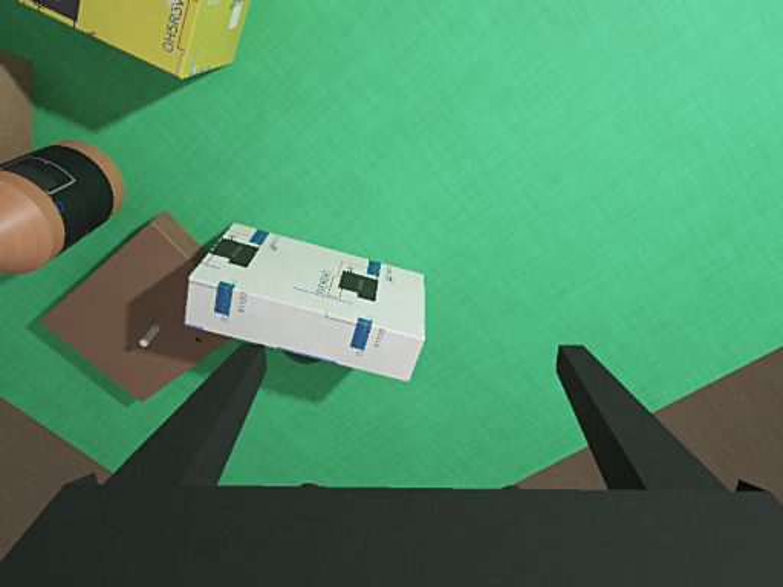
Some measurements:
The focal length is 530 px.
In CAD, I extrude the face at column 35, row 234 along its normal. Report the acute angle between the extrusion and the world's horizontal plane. 33 degrees
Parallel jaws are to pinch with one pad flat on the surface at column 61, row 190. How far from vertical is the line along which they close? 90 degrees
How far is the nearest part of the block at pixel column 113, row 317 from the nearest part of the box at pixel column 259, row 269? 0.2 in
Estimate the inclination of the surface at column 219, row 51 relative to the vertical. 0 degrees
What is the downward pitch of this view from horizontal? 61 degrees
